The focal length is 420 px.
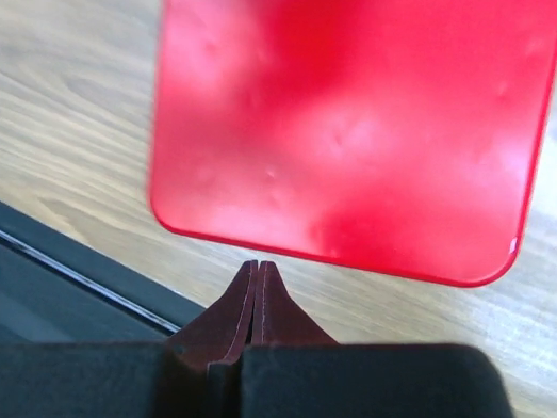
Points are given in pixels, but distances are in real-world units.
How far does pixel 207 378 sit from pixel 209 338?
40mm

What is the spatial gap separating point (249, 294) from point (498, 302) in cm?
19.3

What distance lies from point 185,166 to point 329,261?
8.7 centimetres

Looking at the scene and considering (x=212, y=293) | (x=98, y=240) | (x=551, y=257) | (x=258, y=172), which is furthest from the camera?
(x=98, y=240)

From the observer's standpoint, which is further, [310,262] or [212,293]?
[212,293]

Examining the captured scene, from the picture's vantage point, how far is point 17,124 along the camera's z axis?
1.063 feet

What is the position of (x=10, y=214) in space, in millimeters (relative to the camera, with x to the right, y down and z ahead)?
(-218, 5, 335)

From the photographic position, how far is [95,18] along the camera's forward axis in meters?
0.298

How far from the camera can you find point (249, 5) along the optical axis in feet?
0.651

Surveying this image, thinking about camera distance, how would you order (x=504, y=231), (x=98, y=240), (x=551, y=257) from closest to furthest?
1. (x=504, y=231)
2. (x=551, y=257)
3. (x=98, y=240)

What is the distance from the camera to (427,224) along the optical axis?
186 millimetres

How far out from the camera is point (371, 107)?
188mm

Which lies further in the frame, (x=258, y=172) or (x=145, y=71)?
(x=145, y=71)

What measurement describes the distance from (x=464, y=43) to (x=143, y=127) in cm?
21.1

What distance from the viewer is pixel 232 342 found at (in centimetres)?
7.9

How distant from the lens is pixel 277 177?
0.201 meters

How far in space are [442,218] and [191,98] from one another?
0.133 meters

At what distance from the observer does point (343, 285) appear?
0.266 m

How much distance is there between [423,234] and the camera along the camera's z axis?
0.611ft

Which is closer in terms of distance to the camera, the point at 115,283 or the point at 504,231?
the point at 504,231

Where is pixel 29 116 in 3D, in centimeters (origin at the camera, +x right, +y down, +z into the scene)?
(-19.3, -7.1, 32.1)

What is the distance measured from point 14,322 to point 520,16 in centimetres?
39.8

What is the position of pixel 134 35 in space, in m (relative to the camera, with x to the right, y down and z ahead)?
(-0.100, -0.120, 0.291)
